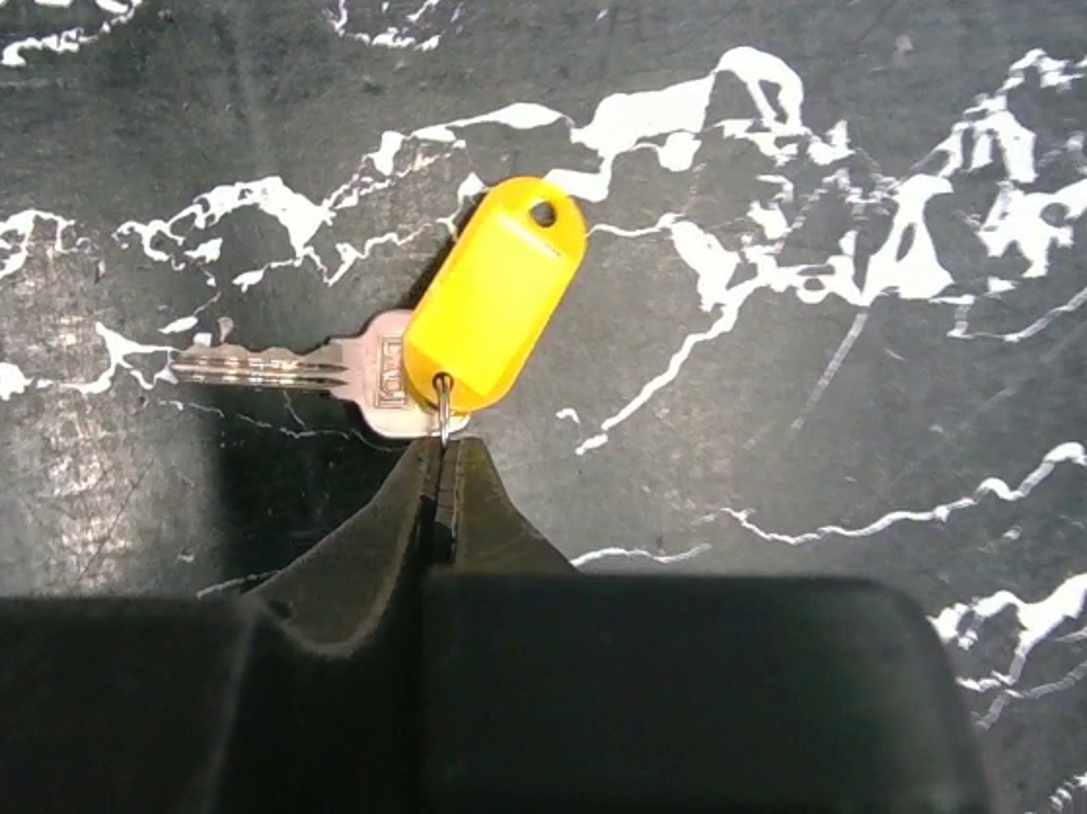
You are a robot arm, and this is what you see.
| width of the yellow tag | 21 mm |
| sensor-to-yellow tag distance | 150 mm |
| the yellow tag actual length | 45 mm |
